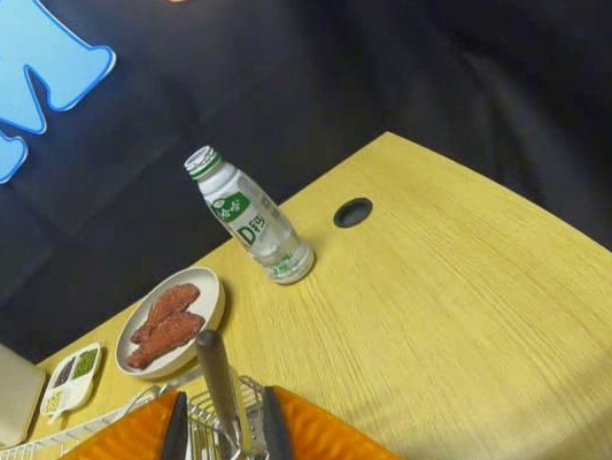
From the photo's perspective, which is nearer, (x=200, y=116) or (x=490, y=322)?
(x=490, y=322)

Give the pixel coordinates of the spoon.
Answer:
[217, 384]

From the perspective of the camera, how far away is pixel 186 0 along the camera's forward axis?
18.62 inches

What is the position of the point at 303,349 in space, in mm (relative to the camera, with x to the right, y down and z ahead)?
(1, 123, 327)

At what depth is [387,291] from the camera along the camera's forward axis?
333mm

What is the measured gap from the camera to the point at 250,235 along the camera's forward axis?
37.5cm

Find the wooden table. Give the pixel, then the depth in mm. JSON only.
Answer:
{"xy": [492, 354], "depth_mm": 221}

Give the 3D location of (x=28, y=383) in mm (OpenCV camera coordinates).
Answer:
(-504, 335, 506)

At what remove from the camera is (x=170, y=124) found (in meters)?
0.56

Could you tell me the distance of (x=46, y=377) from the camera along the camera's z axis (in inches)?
22.56

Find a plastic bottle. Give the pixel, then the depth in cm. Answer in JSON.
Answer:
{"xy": [250, 217], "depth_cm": 36.5}

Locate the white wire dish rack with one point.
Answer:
(56, 444)

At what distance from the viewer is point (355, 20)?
1.800ft

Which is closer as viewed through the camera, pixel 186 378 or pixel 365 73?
pixel 186 378

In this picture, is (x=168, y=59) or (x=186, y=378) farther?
(x=168, y=59)

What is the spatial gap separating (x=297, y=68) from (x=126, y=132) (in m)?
0.30

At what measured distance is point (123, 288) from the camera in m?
0.66

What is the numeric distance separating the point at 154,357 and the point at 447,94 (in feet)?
2.29

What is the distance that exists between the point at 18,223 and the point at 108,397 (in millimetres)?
424

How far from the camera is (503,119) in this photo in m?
0.64

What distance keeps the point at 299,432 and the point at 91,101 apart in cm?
61.8
